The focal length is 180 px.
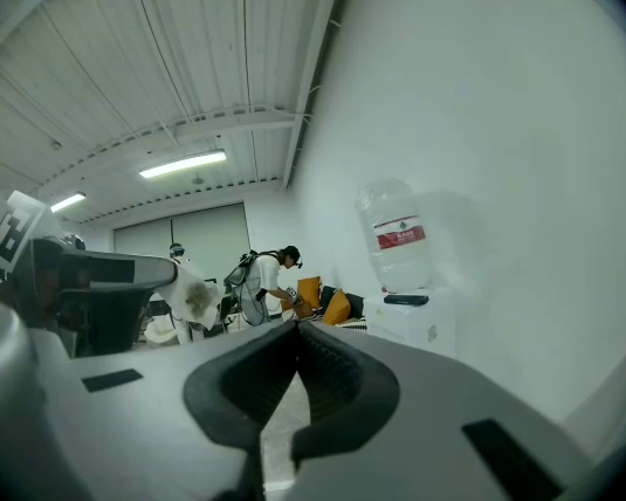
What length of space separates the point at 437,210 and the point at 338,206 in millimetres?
1038

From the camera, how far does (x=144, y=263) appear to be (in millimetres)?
118

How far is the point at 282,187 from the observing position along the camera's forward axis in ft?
11.631

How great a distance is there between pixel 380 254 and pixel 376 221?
133 millimetres

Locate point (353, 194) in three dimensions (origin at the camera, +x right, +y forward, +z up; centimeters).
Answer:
(32.4, 132.7, 43.1)

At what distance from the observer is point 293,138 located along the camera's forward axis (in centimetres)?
206.4

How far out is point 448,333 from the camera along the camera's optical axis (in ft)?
1.992

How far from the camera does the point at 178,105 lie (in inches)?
47.14

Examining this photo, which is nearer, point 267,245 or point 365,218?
point 365,218

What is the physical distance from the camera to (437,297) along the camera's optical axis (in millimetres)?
588

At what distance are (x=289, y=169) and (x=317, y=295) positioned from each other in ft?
6.996

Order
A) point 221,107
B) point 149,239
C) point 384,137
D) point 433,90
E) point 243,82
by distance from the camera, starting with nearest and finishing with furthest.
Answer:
point 433,90
point 384,137
point 243,82
point 221,107
point 149,239

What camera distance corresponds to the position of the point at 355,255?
4.974 feet

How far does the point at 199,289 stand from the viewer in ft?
0.525

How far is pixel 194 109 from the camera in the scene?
1328 millimetres

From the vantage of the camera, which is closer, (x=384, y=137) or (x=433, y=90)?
(x=433, y=90)

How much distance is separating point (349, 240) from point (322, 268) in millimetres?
1039

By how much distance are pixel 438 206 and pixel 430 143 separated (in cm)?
27.6

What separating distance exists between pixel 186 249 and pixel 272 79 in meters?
3.441

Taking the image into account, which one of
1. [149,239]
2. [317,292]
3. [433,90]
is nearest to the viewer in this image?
[433,90]

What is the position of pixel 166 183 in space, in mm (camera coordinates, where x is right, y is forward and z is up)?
(-2627, 2458, 1173)

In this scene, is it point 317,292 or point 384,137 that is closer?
point 384,137

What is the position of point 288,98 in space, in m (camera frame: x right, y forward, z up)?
(-0.260, 1.579, 1.705)
